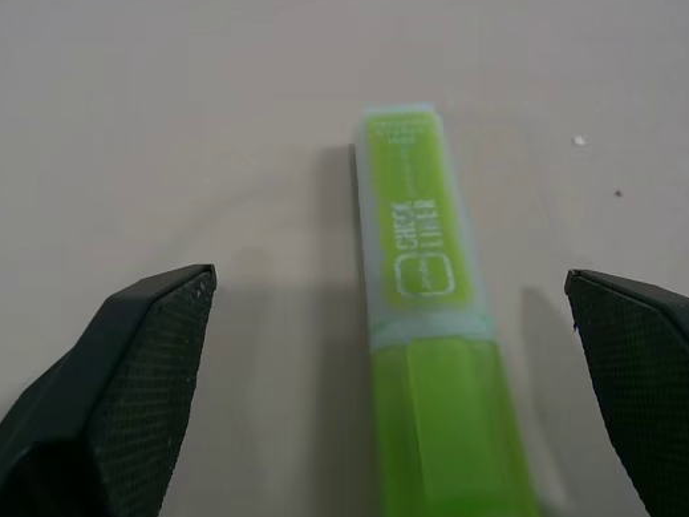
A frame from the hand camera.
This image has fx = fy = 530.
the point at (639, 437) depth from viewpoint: 0.08 m.
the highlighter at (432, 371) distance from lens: 0.09 m.
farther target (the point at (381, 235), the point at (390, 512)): The point at (381, 235).
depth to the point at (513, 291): 0.12 m.
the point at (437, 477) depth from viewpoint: 0.08 m.
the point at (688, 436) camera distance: 0.07 m.
